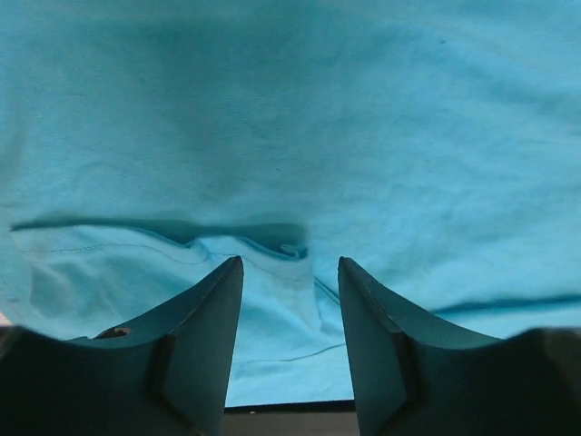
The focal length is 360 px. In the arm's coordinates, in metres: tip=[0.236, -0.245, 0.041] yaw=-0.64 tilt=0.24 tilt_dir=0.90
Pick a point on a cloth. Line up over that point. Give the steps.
Cloth: pixel (295, 135)
Where the gripper would land: (283, 226)
Gap right in the picture ≈ 0.005 m
Gap up in the picture ≈ 0.046 m
Picture right, in the arm's axes = (cos(yaw), sin(yaw)) = (cos(-0.64), sin(-0.64)) = (0.802, -0.597)
Picture up, in the arm's axes = (-sin(yaw), cos(yaw)) = (0.597, 0.802)
Move = gap right × picture right + gap up × picture up = 0.005 × (0.802, -0.597) + 0.046 × (0.597, 0.802) = (0.031, 0.034) m
New position = tip + move = (0.236, -0.245) + (0.031, 0.034) = (0.267, -0.211) m
Length of the move = √(0.031² + 0.034²) = 0.046 m
Lined up before moving (within 0.02 m)? 0.046 ≥ 0.02, so no
